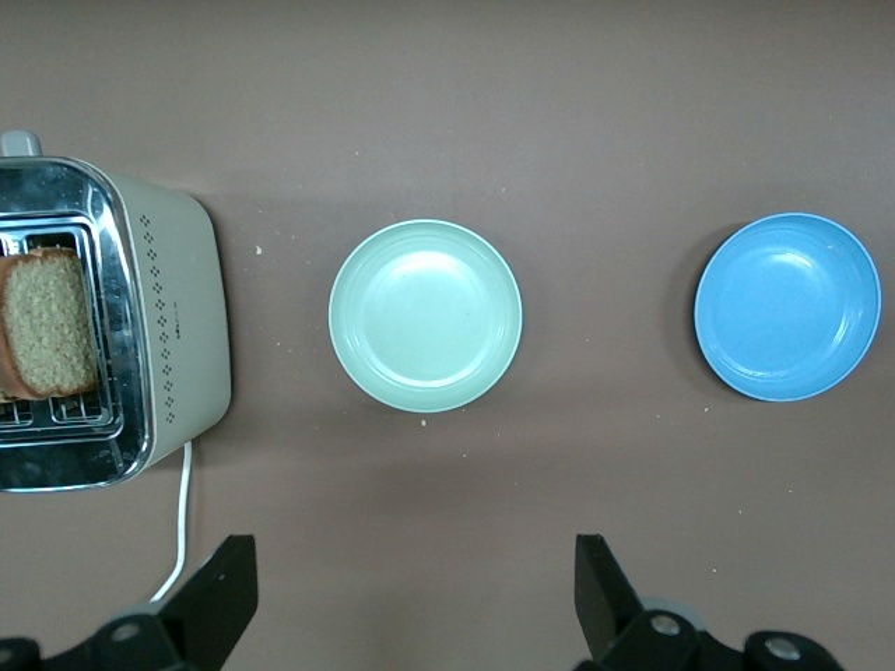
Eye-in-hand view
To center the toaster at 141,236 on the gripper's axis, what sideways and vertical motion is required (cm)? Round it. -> 23 cm left, 12 cm up
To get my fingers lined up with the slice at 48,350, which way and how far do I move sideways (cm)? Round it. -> 27 cm left
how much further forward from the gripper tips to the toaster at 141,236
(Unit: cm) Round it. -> 26 cm
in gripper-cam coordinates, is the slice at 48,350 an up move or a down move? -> up
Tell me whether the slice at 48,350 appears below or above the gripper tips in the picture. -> above
